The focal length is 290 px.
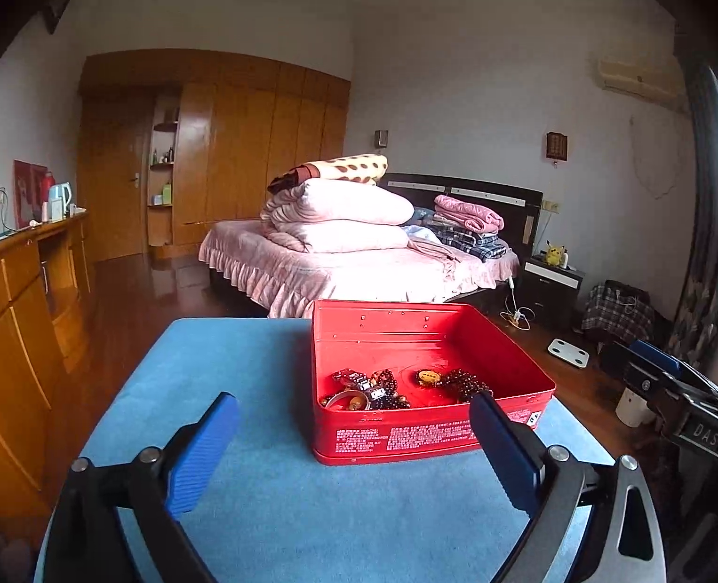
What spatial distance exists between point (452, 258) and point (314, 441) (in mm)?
1412

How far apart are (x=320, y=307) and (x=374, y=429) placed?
22.4 cm

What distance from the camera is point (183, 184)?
2613 mm

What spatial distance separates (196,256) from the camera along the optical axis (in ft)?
9.550

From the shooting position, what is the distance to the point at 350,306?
1.351 ft

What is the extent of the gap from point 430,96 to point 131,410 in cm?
350.2

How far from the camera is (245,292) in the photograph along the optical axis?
1.422 metres

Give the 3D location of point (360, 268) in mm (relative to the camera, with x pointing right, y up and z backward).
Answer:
(5, 86, -1091)

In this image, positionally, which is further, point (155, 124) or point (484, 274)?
point (155, 124)

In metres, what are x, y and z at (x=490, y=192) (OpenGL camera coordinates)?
(1.200, 0.929, -2.359)

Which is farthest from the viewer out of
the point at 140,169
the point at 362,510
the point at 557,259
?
the point at 140,169

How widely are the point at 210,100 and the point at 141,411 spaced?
137.53 inches

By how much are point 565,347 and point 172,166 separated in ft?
13.330

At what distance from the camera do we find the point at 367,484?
20.0 centimetres

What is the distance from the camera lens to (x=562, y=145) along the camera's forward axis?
69.11 inches

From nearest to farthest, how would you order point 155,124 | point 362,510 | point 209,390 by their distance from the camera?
point 362,510, point 209,390, point 155,124

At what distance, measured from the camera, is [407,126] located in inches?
115.47

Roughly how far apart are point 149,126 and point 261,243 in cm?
290.4

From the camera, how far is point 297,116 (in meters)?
3.171

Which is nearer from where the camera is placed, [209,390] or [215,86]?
[209,390]

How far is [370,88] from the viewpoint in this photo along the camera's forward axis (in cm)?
320.9

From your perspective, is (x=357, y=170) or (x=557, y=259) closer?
(x=357, y=170)

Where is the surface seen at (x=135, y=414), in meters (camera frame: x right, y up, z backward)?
(-0.239, -0.127, -0.219)
